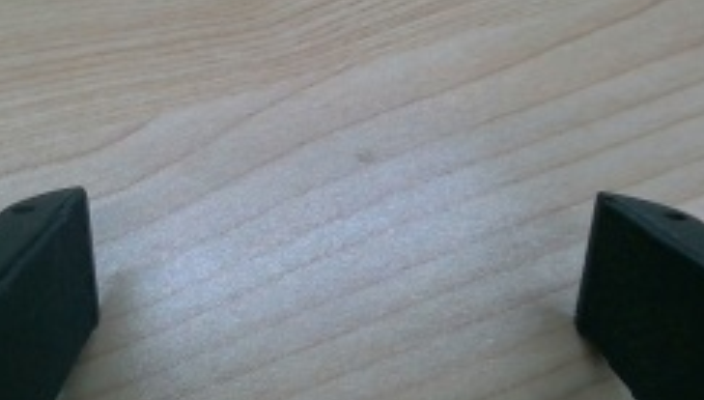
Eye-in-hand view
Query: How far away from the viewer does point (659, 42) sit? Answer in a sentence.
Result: The distance between the lens and point (659, 42) is 0.140 m.
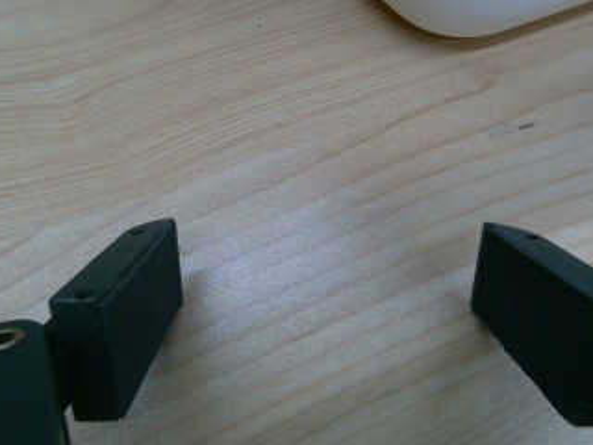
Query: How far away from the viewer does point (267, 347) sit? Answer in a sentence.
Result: The distance between the lens and point (267, 347) is 0.099 m.
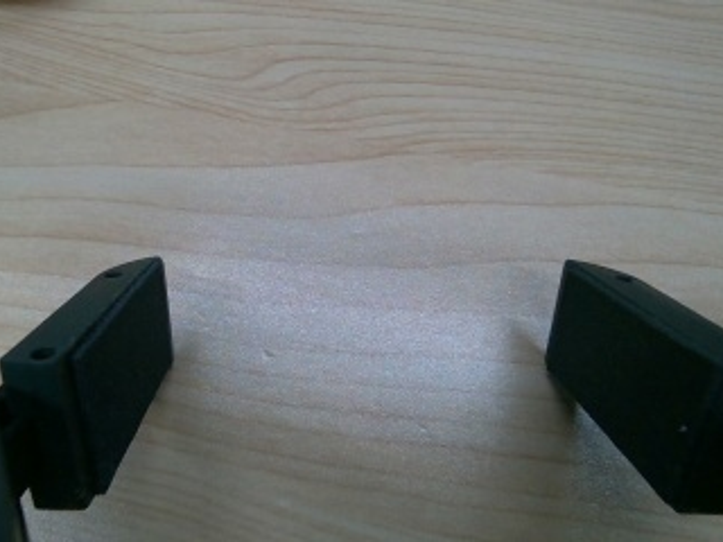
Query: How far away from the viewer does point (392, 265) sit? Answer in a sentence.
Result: The distance between the lens and point (392, 265) is 0.112 m.
